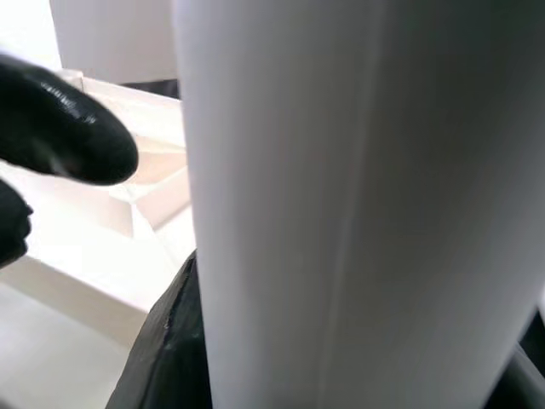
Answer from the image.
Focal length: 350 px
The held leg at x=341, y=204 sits 2 in from the camera.
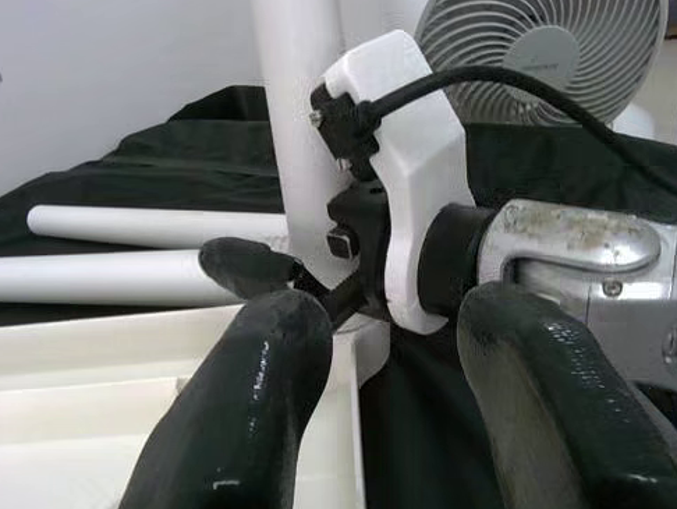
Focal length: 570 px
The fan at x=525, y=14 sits 20 in from the camera.
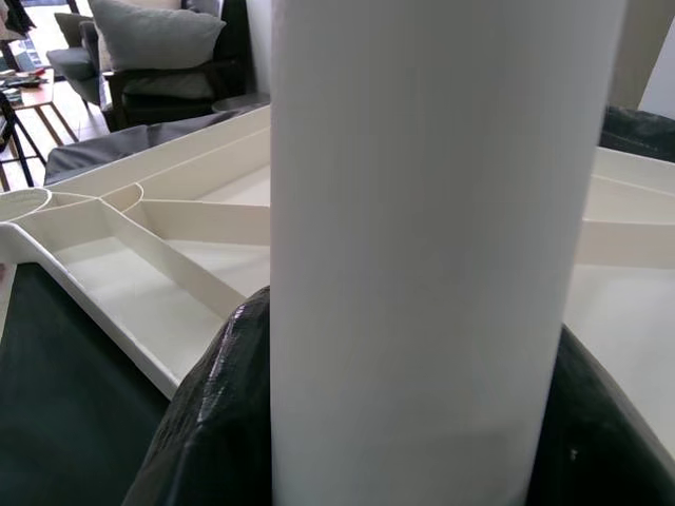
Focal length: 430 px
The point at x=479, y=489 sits 2 in from the camera.
